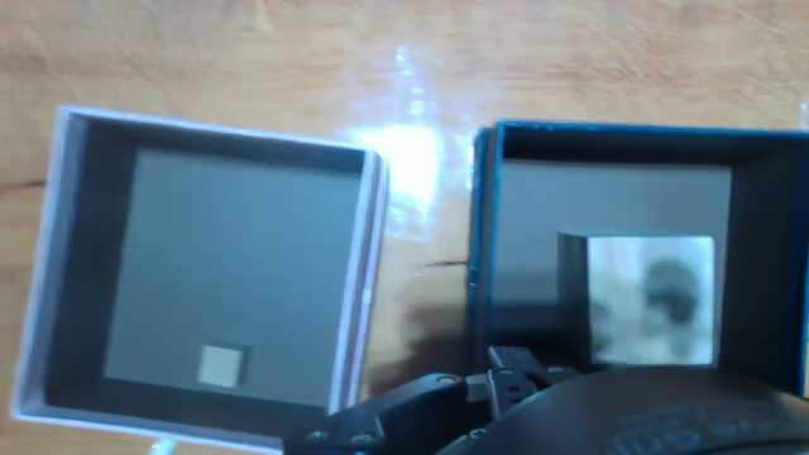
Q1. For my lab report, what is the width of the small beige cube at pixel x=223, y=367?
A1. about 2.2 cm

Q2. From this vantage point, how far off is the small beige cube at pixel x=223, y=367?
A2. about 30.8 cm

